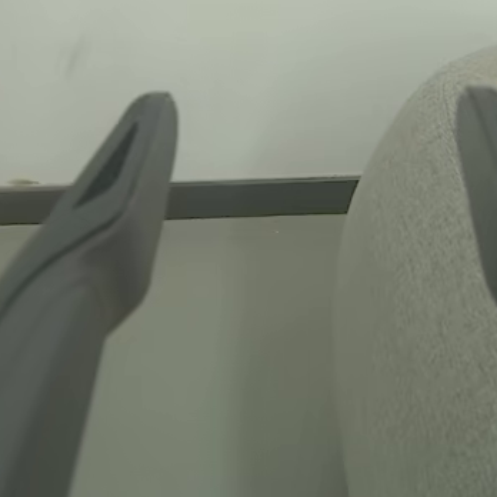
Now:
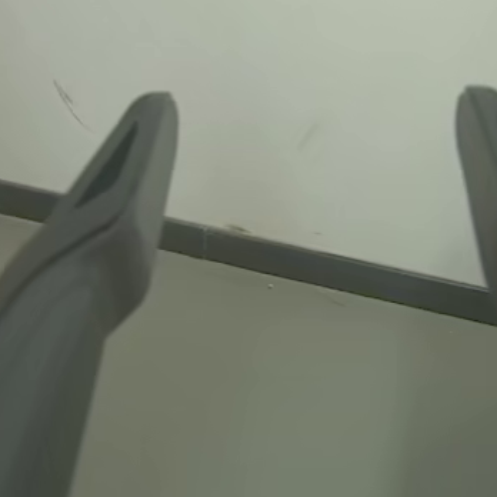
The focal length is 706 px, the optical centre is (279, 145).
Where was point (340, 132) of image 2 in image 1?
[103, 47]
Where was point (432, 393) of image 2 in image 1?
[266, 303]
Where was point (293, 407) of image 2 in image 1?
[119, 358]
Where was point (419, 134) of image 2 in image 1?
[189, 33]
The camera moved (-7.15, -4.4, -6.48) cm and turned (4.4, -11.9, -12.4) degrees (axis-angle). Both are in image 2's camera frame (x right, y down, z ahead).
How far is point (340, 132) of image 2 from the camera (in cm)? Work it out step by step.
Same point in image 1: (103, 47)
Lens distortion: small
Without the rotation = (103, 47) rotated by (-4.4, 11.9, 12.4) degrees = (271, 85)
Disparity in x = 271 − 340 = -69 px
Pixels from centre = 271 − 279 = -8 px
Depth = (focal length × move right − pixels from centre × move ahead) ÷ disparity = (706 × (-7.15) − (-8) × (-6.48)) ÷ (-69) = (-5047.9 − 51.84) ÷ (-69) = -5099.74 ÷ (-69) = 73.9 cm
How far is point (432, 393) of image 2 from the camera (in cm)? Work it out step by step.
Same point in image 1: (266, 303)
Lens distortion: small
Without the rotation = (266, 303) rotated by (-4.4, 11.9, 12.4) degrees = (373, 373)
Disparity in x = 373 − 432 = -59 px
Pixels from centre = 373 − 279 = 94 px
Depth = (focal length × move right − pixels from centre × move ahead) ÷ disparity = (706 × (-7.15) − 94 × (-6.48)) ÷ (-59) = (-5047.9 − (-609.12)) ÷ (-59) = -4438.78 ÷ (-59) = 75.2 cm
